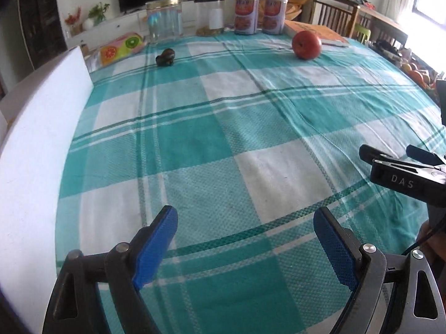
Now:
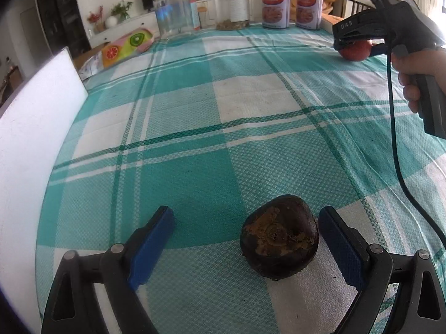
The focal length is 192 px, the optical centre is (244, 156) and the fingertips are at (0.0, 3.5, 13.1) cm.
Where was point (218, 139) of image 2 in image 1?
[207, 109]
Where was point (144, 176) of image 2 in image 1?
[160, 132]
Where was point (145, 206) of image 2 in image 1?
[164, 148]
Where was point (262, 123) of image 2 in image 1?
[235, 100]
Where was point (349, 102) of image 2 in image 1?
[296, 87]
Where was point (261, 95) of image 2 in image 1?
[234, 83]
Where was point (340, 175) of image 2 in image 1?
[285, 126]
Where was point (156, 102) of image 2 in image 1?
[160, 89]
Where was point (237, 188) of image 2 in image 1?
[222, 132]
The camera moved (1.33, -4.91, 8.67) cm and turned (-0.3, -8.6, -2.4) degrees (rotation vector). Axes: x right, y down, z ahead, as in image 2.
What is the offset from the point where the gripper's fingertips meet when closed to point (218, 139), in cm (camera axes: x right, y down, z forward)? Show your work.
Same point in image 1: (207, 109)
Lens distortion: too large to triangulate
Depth by eye ≈ 15.6 cm
Right of the camera = (x − centre x) × depth / focal length = (218 − 244) × 15.6 / 192 = -2.1 cm
Down from the camera = (y − centre y) × depth / focal length = (139 − 156) × 15.6 / 192 = -1.4 cm
From the fingertips = (right, down, depth) − fingertips = (-2.1, -1.4, 15.6) − (0.0, 3.5, 13.1) = (-2.1, -4.9, 2.5) cm
Between the fingers? no
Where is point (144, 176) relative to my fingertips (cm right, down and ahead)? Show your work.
Same point in image 1: (160, 132)
Lens distortion: large, but it has little effect on this depth
Without the rotation = (160, 132) rotated by (0.3, 8.6, 2.4) degrees = (193, 129)
Shift in x = 193 − 144 = 49 px
Pixels from centre = 193 − 244 = -51 px
Depth = (focal length × move right − pixels from centre × move ahead) / shift = (192 × 1.33 − (-51) × 8.67) / 49 = (255.36 − (-442.17)) / 49 = 697.53 / 49 = 14.2 cm
Right of the camera ≈ -8.2 cm
Down from the camera ≈ 1.7 cm
From the fingertips = (right, down, depth) − fingertips = (-8.2, 1.7, 14.2) − (0.0, 3.5, 13.1) = (-8.2, -1.8, 1.1) cm
Between the fingers? no
